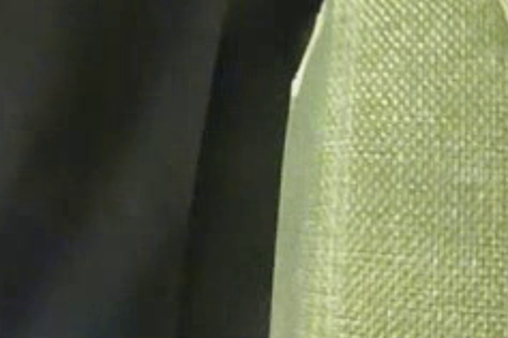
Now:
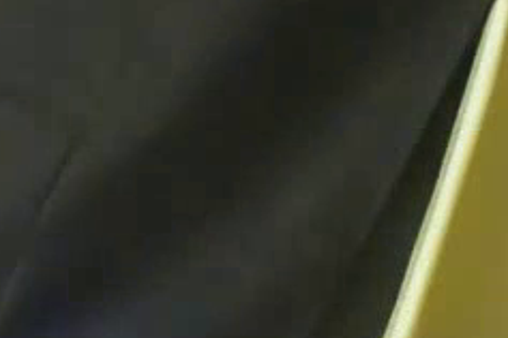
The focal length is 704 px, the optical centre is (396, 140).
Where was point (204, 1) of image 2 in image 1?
[14, 69]
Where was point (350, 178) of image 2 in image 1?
[167, 173]
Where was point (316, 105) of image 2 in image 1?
[122, 125]
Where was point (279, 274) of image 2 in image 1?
[144, 263]
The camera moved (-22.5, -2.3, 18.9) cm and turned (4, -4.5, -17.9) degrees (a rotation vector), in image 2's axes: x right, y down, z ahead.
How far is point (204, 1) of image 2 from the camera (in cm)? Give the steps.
In image 1: (14, 69)
Lens distortion: too large to triangulate
Depth ≈ 88.0 cm
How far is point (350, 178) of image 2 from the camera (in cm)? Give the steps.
In image 1: (167, 173)
Lens distortion: too large to triangulate
Depth ≈ 87.3 cm
